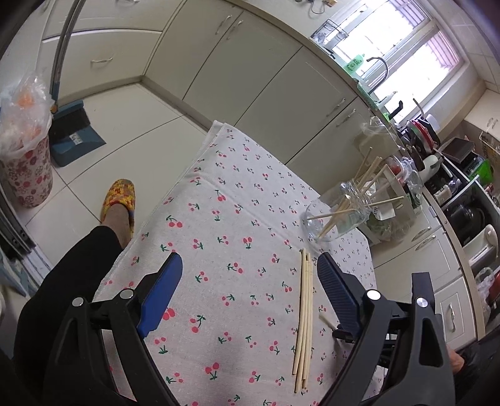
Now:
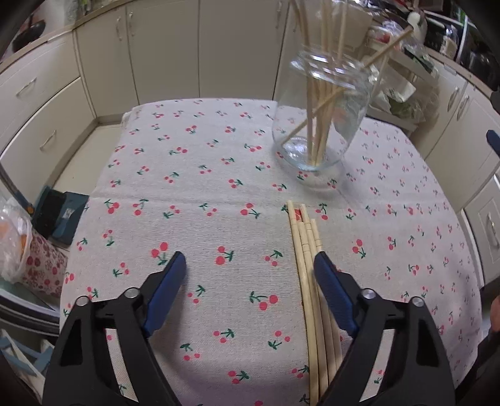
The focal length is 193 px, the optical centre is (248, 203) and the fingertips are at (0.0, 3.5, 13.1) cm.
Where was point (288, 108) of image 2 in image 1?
[324, 204]
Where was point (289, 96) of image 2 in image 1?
[328, 197]
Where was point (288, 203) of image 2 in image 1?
[303, 249]
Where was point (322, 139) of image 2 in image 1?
[329, 227]
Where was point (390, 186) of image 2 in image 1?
[347, 268]
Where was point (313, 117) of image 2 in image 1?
[332, 215]
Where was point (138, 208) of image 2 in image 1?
[237, 209]
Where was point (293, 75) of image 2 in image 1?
[338, 189]
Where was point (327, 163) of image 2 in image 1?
[322, 239]
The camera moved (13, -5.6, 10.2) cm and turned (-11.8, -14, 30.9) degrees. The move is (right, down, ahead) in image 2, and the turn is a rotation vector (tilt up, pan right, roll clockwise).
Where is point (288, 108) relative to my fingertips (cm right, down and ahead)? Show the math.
Match in image 1: (324, 204)
Lens distortion: too large to triangulate
Depth by eye ≈ 16.5 cm
Right of the camera ≈ 3.8 cm
Down from the camera ≈ -9.0 cm
From the fingertips = (right, down, depth) - fingertips = (3.8, -9.0, 16.5) - (0.0, 3.5, 13.1) = (3.8, -12.5, 3.4) cm
Is that point where the fingertips would close? no
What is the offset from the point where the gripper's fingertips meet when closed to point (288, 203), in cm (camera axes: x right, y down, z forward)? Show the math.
Match in image 1: (303, 249)
Lens distortion: too large to triangulate
Depth by eye ≈ 16.3 cm
Right of the camera = (x - centre x) * depth / focal length = (288 - 248) * 16.3 / 193 = 3.4 cm
Down from the camera = (y - centre y) * depth / focal length = (203 - 203) * 16.3 / 193 = 0.0 cm
From the fingertips = (right, down, depth) - fingertips = (3.4, 0.0, 16.3) - (0.0, 3.5, 13.1) = (3.4, -3.5, 3.2) cm
Is that point where the fingertips would close? no
